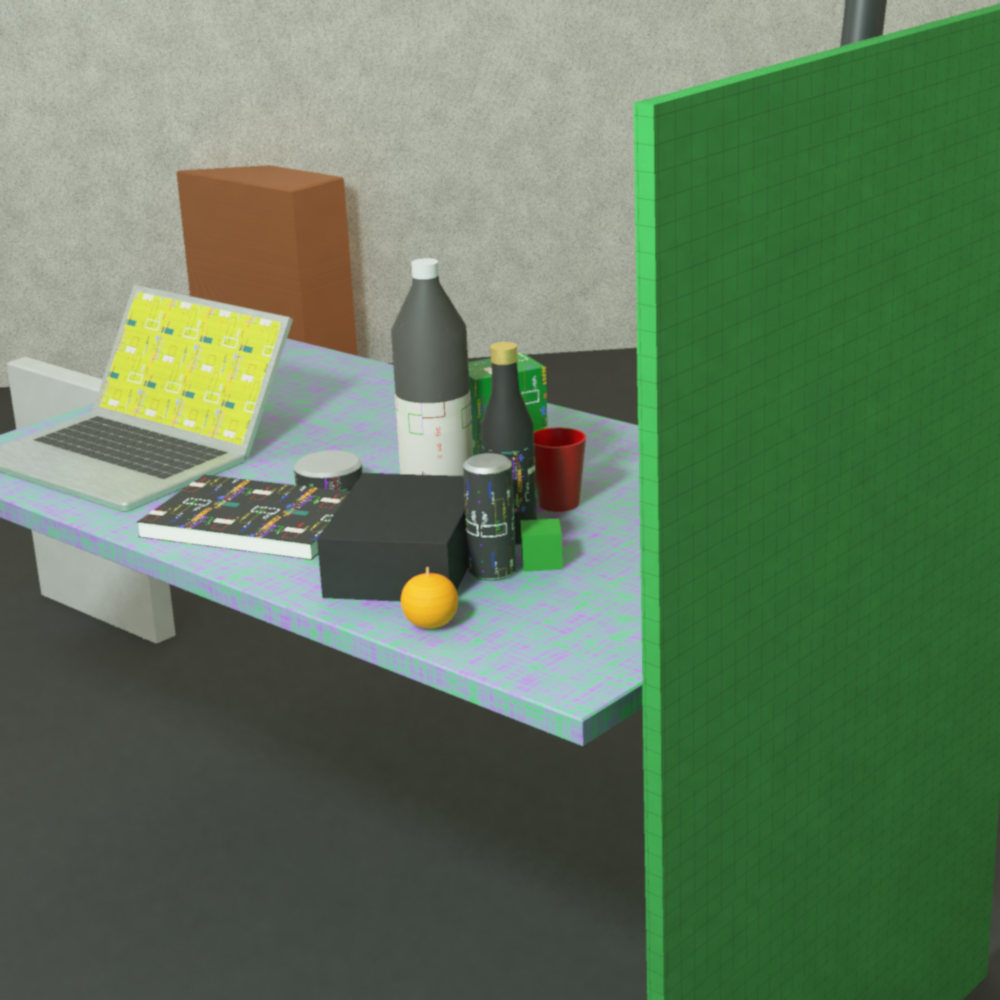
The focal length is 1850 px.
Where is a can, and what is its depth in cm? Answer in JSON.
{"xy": [489, 517], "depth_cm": 201.7}
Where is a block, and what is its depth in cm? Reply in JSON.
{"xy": [541, 545], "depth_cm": 205.9}
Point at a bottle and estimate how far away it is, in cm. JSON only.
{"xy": [431, 378], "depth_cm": 212.8}
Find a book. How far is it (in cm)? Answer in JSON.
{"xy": [245, 516], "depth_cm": 220.2}
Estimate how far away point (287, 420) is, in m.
2.568
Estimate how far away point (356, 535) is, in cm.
200.4
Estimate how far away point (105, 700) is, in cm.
320.3
